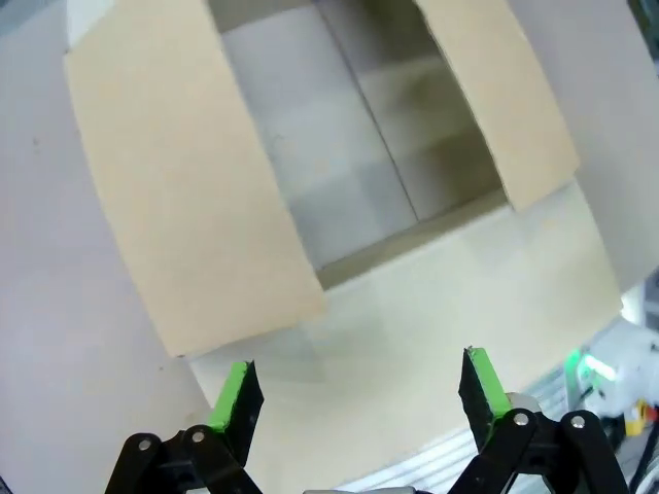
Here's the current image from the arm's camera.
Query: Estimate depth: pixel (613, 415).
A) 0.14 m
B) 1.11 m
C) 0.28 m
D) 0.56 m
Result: D
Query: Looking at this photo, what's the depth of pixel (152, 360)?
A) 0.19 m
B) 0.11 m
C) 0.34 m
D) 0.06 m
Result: C
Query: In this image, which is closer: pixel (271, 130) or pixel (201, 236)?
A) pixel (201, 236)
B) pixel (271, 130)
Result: A
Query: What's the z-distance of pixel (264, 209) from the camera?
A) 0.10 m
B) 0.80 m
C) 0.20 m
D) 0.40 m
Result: C
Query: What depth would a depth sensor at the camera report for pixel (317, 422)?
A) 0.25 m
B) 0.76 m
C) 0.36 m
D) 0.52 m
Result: A
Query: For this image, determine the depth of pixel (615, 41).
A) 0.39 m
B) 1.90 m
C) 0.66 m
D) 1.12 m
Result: A
